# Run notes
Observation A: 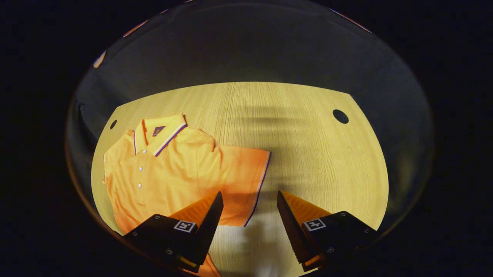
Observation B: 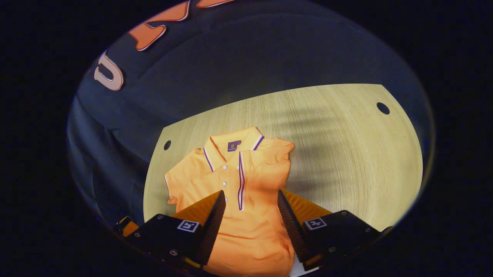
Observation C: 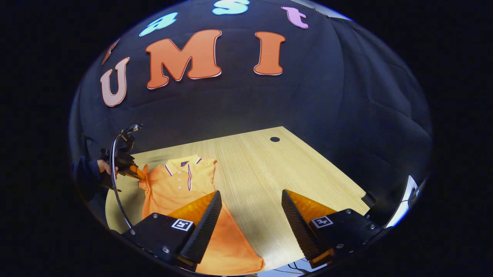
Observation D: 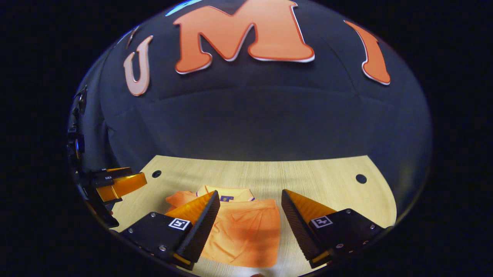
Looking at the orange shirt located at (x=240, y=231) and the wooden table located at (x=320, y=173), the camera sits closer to the orange shirt.
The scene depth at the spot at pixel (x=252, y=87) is 27.7 centimetres.
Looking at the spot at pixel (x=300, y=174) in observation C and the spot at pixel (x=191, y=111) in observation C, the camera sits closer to the spot at pixel (x=300, y=174) in observation C.
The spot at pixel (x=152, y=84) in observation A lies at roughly 29.1 centimetres from the camera.
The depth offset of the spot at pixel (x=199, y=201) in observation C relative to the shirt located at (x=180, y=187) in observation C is -24.4 centimetres.
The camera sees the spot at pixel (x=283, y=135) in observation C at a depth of 66.1 centimetres.
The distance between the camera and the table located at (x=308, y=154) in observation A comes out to 20.4 centimetres.
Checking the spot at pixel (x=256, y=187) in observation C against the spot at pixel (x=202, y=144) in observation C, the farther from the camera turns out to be the spot at pixel (x=202, y=144) in observation C.
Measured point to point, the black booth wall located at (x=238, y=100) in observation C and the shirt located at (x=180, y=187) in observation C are 50.1 centimetres apart.
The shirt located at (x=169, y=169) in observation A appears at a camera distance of 18.2 centimetres.
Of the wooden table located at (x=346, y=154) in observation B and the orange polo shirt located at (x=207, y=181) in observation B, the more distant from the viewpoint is the orange polo shirt.
